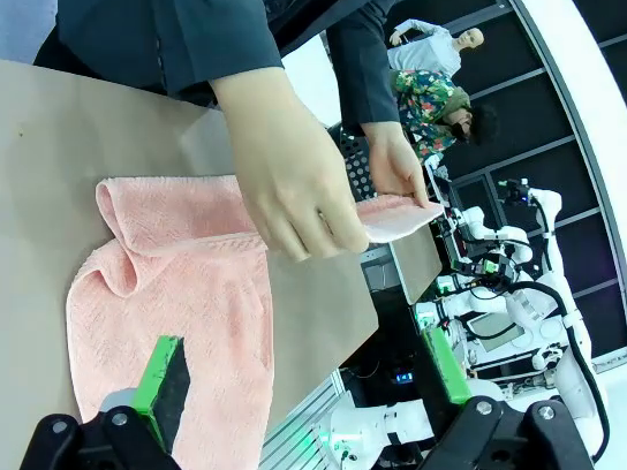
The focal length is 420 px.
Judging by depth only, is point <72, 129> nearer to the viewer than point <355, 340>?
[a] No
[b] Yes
b
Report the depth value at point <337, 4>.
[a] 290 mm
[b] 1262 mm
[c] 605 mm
c
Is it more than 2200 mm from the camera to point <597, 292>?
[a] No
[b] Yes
b
